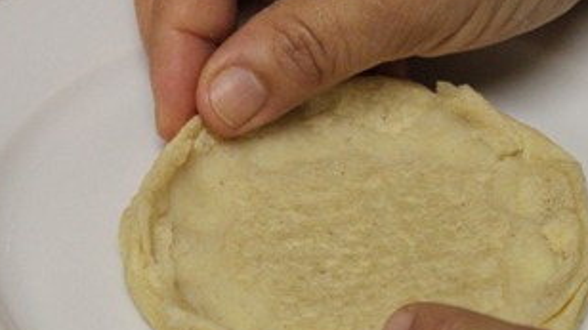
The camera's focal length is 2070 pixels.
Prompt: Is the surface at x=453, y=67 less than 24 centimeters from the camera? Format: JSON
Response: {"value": false}

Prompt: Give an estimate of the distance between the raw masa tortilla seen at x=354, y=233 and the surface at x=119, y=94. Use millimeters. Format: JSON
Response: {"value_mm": 89}

